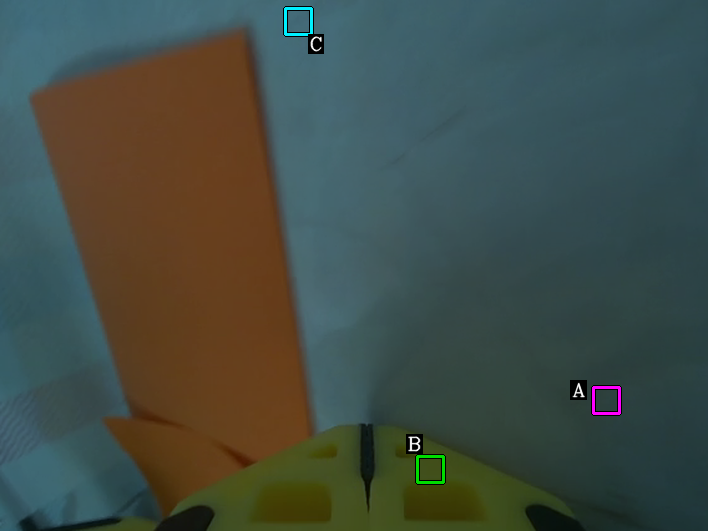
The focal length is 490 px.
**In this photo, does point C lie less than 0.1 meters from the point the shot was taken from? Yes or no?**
Yes.

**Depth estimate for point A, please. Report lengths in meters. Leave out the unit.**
0.062

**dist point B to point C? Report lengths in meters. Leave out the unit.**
0.071

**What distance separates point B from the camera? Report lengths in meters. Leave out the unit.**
0.072

